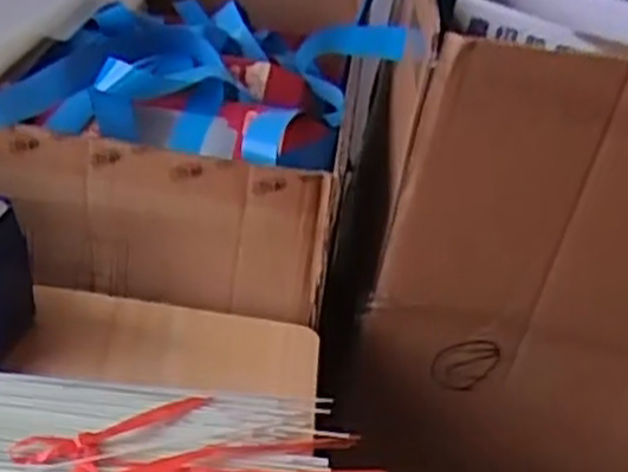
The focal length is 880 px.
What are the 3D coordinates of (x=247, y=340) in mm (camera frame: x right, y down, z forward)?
(-46, 72, 604)

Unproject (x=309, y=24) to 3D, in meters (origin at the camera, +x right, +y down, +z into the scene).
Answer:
(-0.009, -0.236, 1.046)

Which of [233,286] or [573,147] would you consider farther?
[233,286]

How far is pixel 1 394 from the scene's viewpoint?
1.639 ft

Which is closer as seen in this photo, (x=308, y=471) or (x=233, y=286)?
(x=308, y=471)

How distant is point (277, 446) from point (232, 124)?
0.25m

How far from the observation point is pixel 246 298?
0.62 metres

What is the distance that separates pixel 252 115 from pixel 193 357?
186 millimetres

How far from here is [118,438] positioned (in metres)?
0.48

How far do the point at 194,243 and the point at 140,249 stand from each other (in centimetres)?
4.0

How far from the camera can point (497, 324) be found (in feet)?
2.11

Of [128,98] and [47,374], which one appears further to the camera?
[128,98]

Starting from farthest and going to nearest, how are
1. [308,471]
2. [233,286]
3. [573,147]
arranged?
[233,286]
[573,147]
[308,471]

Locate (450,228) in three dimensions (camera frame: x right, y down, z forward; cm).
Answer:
(8.7, -0.3, 59.3)

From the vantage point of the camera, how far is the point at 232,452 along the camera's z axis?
1.596ft

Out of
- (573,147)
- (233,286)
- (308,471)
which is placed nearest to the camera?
(308,471)

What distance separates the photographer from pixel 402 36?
70.9cm

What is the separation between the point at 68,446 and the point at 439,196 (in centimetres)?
27.7

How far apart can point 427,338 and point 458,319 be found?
0.090ft

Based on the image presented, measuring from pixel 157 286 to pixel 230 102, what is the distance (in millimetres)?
144

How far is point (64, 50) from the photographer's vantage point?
2.128 feet

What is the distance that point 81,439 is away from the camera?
0.47m

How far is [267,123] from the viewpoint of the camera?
0.62 m
